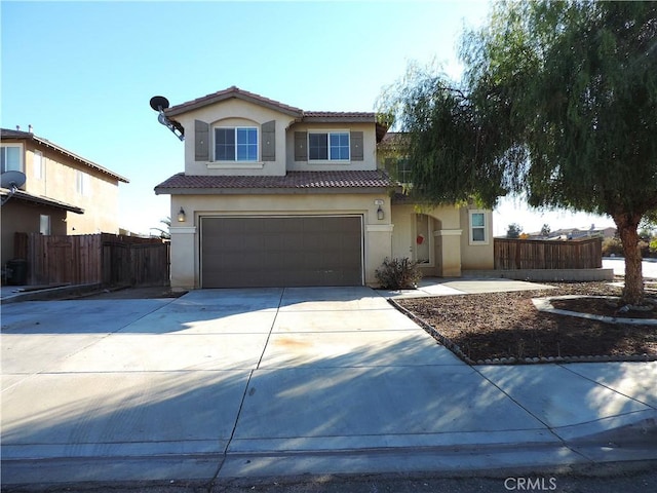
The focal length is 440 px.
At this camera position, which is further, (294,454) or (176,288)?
(176,288)

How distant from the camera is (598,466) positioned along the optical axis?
142 inches

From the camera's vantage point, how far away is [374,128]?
16.8 m

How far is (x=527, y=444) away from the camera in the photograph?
392cm

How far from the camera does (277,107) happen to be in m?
15.5

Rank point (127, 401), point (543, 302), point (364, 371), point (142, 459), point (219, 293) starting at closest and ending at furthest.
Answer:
point (142, 459)
point (127, 401)
point (364, 371)
point (543, 302)
point (219, 293)

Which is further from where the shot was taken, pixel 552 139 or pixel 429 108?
pixel 429 108

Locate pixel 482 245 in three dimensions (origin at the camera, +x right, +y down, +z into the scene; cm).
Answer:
(668, -2, 1884)

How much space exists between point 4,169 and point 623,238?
21.6 meters

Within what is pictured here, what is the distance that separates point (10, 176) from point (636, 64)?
1799 centimetres

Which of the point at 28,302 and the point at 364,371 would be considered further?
the point at 28,302

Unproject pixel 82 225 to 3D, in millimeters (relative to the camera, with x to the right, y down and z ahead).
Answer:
(-12898, -1104, 22875)

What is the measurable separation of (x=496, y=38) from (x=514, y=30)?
0.35 metres

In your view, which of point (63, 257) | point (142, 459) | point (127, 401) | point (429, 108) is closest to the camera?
point (142, 459)

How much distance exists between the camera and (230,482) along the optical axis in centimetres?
338

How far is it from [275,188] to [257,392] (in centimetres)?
1005

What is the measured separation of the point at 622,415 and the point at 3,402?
655 cm

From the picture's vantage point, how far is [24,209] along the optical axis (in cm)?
1733

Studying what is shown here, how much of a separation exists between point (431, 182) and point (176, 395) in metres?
6.07

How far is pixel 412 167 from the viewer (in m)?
8.95

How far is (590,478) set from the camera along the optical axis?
3.44 m

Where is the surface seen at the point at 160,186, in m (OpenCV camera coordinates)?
(-5.47, -1.96, 14.20)

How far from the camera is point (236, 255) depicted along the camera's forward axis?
14.9 meters
